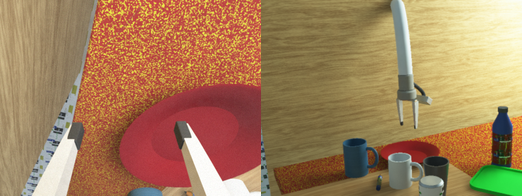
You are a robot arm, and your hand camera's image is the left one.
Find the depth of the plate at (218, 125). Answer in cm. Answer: 19.7 cm.
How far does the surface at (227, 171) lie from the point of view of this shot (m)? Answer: 0.238 m from the camera.
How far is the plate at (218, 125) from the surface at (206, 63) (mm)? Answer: Looks like 89 mm.
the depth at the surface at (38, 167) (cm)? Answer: Looks like 173.2 cm.
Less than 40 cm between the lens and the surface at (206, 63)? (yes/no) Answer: yes
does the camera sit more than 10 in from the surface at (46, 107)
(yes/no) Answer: yes
